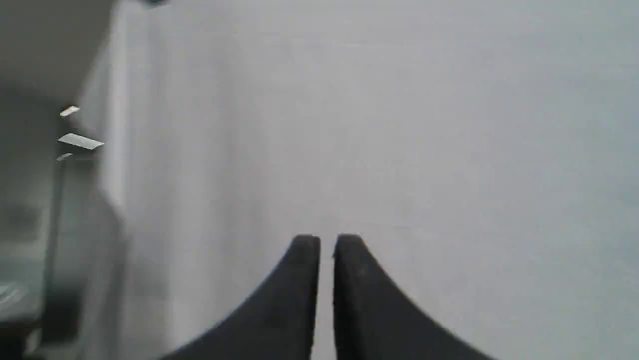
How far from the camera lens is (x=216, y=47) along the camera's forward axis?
0.412 meters

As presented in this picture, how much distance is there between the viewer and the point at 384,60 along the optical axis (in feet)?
1.351

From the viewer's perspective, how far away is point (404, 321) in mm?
74

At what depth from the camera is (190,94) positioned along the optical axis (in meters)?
0.394

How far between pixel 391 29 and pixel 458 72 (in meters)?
0.074

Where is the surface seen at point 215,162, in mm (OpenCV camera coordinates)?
(-87, -6, 376)

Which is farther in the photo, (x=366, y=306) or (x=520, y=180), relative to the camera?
(x=520, y=180)

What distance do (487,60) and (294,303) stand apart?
0.385 meters

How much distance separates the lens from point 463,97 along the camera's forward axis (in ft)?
1.313

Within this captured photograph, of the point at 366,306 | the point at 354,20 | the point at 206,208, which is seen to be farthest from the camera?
the point at 354,20

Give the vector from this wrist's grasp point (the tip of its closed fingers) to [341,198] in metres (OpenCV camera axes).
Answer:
(0.016, -0.002, 0.253)

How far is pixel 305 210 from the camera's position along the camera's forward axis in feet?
1.213

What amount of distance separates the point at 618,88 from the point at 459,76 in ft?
0.459

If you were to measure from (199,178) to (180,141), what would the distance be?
0.121ft

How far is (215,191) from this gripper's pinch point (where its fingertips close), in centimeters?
26.4

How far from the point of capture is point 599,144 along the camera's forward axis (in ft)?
1.259

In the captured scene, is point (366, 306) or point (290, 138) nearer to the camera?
point (366, 306)

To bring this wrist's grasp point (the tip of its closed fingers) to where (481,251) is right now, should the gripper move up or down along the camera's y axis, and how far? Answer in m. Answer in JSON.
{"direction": "down", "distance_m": 0.040}

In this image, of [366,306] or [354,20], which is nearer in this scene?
[366,306]

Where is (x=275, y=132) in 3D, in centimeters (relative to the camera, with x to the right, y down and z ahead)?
(-3.9, -3.2, 38.9)

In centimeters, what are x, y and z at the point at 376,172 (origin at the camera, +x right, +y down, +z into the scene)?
(4.9, 0.3, 38.1)

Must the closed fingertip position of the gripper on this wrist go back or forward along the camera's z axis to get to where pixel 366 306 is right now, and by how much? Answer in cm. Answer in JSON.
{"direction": "back", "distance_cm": 4.1}

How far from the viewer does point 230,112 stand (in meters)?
0.391

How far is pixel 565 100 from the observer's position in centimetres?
39.6

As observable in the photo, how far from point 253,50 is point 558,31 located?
0.924 ft

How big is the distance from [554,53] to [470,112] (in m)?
0.099

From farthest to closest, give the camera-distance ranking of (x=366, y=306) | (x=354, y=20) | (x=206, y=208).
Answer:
(x=354, y=20)
(x=206, y=208)
(x=366, y=306)
